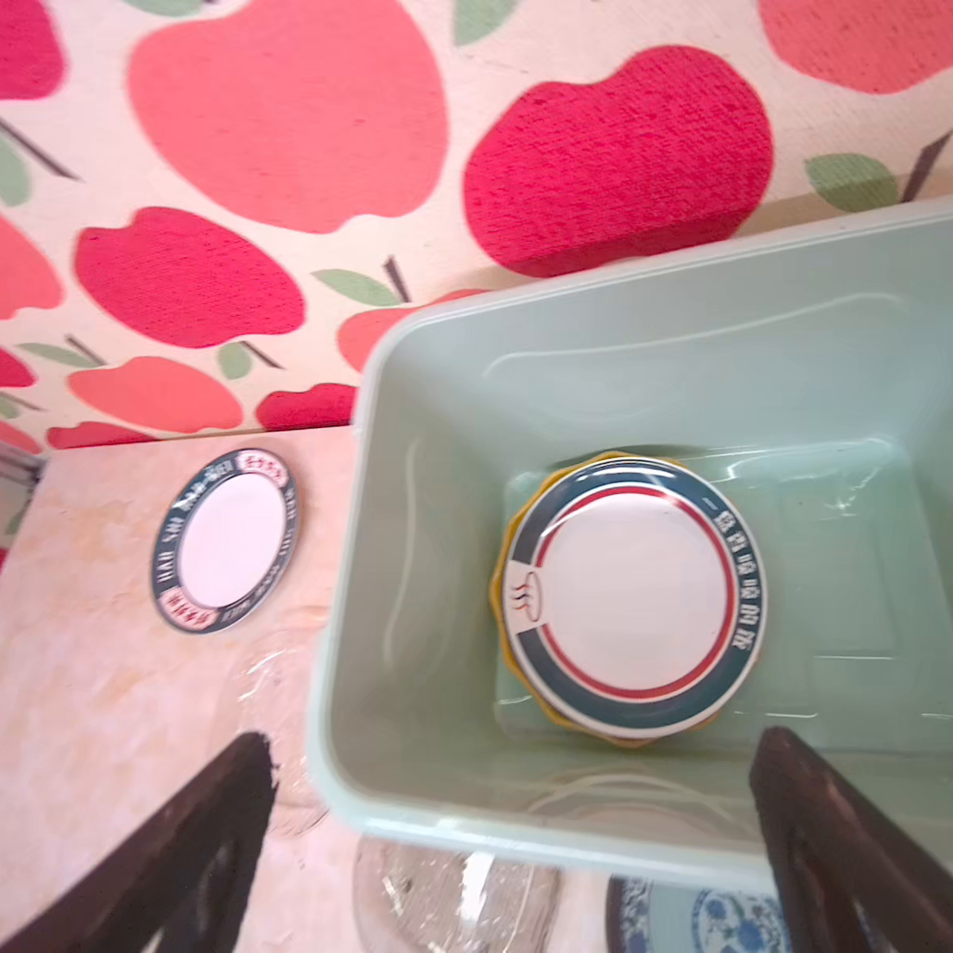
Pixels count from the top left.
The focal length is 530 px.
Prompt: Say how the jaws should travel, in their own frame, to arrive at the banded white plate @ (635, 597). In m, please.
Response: right by 0.095 m / down by 0.175 m / forward by 0.242 m

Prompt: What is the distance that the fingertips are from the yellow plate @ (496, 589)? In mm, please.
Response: about 332 mm

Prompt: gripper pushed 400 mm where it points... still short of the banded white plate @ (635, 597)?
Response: no

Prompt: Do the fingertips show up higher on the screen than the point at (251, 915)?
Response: yes

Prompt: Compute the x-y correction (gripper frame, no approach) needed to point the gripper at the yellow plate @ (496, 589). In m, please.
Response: left by 0.007 m / down by 0.191 m

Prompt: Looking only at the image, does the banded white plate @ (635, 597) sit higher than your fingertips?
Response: yes

